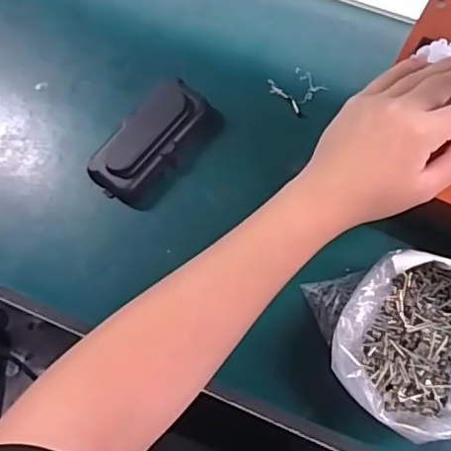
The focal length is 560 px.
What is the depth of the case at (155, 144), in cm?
45.3
